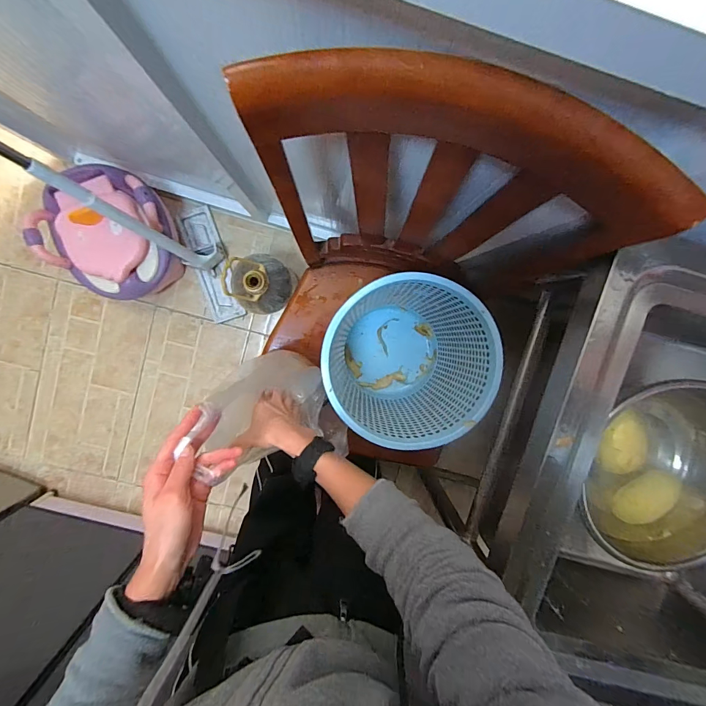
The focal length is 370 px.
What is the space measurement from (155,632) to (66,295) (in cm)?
118.0

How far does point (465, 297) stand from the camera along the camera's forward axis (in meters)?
0.556

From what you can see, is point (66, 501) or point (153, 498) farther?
point (66, 501)

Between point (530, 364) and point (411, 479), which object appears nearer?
point (530, 364)

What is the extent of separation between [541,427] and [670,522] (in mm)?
433

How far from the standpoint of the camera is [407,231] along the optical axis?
554 mm

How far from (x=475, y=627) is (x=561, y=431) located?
27.2cm

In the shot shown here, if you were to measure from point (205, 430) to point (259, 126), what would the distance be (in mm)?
315

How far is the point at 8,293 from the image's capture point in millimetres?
1149

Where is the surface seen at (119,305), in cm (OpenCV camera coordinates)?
(-73.6, -15.0, 116.0)

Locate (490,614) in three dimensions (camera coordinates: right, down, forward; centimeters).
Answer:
(10.2, 19.4, 27.2)

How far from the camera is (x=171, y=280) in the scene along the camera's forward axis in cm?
114.5

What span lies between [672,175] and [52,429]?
161.1 cm

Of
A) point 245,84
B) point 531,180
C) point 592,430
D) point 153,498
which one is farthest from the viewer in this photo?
point 592,430

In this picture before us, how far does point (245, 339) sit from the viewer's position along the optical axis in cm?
120.4

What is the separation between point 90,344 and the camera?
1.192m

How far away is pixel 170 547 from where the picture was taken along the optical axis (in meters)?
0.334

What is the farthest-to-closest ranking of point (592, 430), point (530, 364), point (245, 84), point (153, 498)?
point (530, 364)
point (592, 430)
point (153, 498)
point (245, 84)

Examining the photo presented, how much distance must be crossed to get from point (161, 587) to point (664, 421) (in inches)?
32.61

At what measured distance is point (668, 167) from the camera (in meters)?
0.314

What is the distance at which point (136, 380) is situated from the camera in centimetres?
120.0

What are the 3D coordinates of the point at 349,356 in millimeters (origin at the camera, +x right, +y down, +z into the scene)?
(-7, 8, 783)

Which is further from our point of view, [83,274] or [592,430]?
[83,274]
